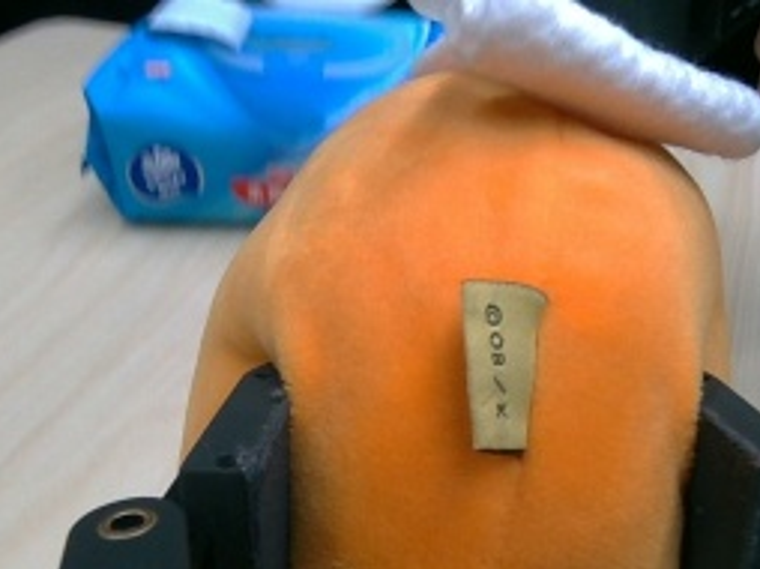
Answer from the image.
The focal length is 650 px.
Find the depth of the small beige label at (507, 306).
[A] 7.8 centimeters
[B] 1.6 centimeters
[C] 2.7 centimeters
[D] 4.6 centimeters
[A]
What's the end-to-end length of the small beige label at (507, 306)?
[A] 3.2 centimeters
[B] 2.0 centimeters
[B]
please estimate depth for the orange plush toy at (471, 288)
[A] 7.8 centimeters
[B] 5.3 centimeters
[A]
